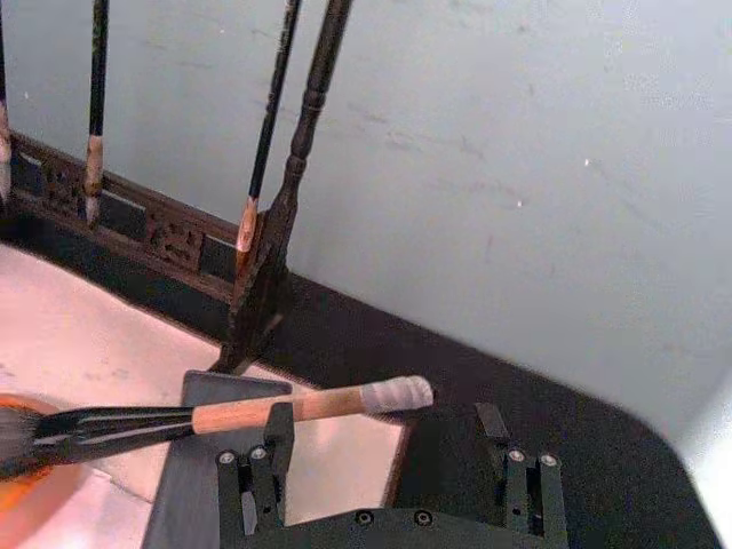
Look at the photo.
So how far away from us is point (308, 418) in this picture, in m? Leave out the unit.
0.215
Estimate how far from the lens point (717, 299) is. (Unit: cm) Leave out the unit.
39.4
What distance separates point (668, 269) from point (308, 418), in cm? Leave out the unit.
35.4
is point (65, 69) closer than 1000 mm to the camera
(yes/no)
Yes
